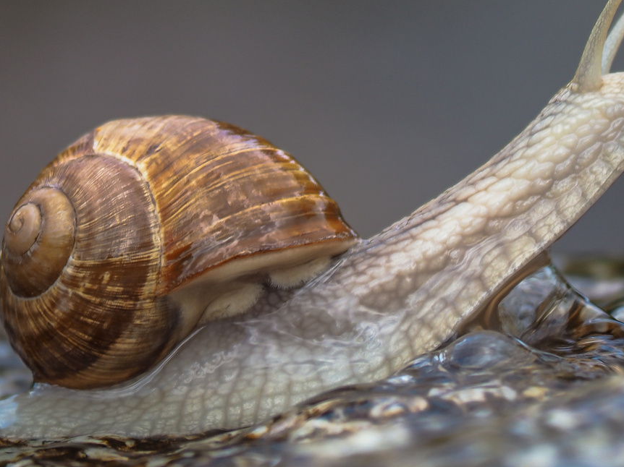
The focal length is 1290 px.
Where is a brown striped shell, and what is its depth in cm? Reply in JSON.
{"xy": [153, 243], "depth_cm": 13.9}
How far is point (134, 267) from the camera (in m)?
0.138
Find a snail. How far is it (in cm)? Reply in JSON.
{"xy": [279, 267], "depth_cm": 14.5}
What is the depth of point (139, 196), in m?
0.140
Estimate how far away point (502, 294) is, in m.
0.144
